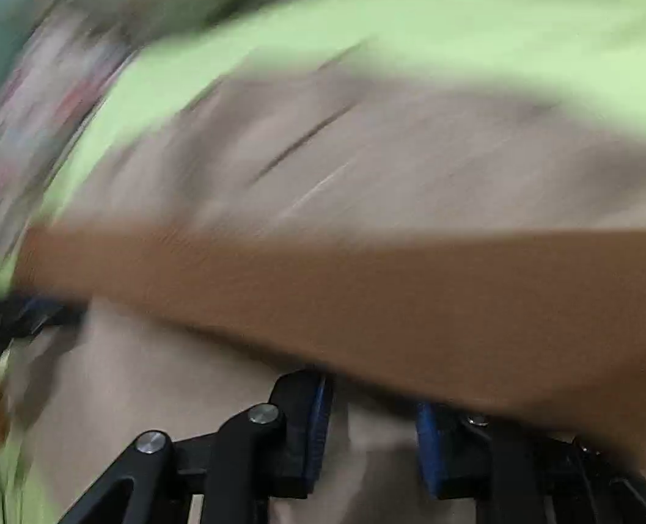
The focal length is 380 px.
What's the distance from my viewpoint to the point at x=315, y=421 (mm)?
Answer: Approximately 82 millimeters
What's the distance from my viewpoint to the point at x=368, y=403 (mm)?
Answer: Approximately 117 millimeters
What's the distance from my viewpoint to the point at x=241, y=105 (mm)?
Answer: Approximately 219 millimeters
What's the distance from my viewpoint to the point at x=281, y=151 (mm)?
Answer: Approximately 189 millimeters
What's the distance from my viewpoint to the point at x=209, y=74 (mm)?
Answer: Approximately 297 millimeters
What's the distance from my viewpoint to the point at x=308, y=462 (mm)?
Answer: Approximately 72 millimeters
